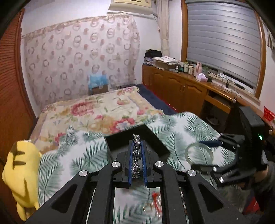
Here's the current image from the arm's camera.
<question>Is it the case that the wooden cabinet at column 180, row 89 is closer to the camera than the open black box at column 154, row 137? Return a boolean.</question>
<answer>False</answer>
<question>Is it the case that point column 136, row 32 is closer to the camera than point column 176, row 158? Return a boolean.</question>
<answer>False</answer>
<question>Is it the case that point column 122, row 97 is closer to the camera than point column 119, row 126? Return a boolean.</question>
<answer>False</answer>
<question>Is it the case that point column 60, row 46 is closer to the camera than point column 76, row 157? Return a boolean.</question>
<answer>False</answer>
<question>I'd like the distance from the camera to point column 109, row 184. Use millimeters.</question>
<answer>58</answer>
